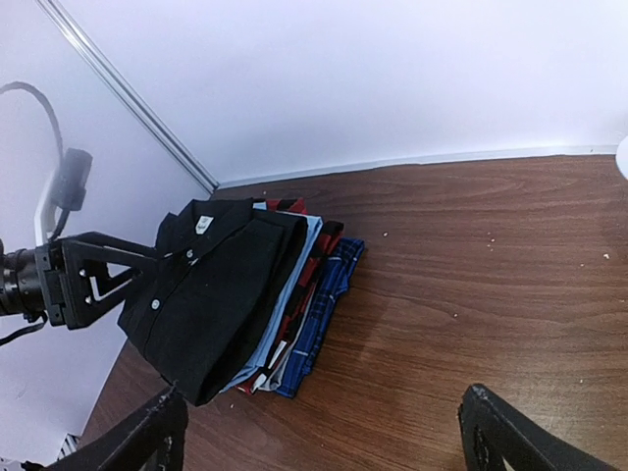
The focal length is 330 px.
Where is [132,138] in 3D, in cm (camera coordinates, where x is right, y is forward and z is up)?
(-44.2, 68.4, 22.5)

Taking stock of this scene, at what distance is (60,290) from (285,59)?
433 millimetres

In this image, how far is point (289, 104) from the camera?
0.534 meters

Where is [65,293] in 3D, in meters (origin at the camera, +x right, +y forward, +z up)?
(-0.186, 0.192, -0.044)

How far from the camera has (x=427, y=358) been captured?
307 mm

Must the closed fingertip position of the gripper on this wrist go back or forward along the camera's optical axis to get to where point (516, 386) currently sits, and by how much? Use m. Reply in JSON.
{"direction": "forward", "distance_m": 0.151}

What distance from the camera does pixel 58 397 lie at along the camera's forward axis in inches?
19.66

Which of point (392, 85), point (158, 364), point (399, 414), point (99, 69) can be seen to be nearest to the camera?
point (399, 414)

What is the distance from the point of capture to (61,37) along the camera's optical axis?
497mm

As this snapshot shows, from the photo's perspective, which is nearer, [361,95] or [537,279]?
[537,279]

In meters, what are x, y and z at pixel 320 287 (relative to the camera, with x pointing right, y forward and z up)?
(0.002, 0.398, -0.064)

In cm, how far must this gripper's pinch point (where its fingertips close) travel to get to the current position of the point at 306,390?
28.7

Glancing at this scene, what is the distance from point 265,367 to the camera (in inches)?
13.38

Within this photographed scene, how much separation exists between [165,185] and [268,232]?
0.543 metres

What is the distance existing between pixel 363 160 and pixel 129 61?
541mm

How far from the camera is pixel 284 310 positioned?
1.144 feet

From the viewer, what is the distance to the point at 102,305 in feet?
0.684

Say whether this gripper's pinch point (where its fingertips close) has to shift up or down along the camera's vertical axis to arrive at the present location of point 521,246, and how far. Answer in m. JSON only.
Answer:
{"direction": "up", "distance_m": 0.040}

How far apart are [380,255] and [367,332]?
0.105 m

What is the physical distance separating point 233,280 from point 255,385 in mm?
118

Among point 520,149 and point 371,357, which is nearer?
point 371,357

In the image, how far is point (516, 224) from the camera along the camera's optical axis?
343 millimetres

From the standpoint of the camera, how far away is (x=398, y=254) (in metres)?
0.406

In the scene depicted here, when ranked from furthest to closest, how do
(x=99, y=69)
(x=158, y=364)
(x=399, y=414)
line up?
1. (x=99, y=69)
2. (x=158, y=364)
3. (x=399, y=414)

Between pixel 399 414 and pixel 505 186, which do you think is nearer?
pixel 399 414

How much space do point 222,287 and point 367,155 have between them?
34.8cm

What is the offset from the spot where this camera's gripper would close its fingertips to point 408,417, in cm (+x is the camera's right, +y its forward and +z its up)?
(8.4, 18.6, -12.2)
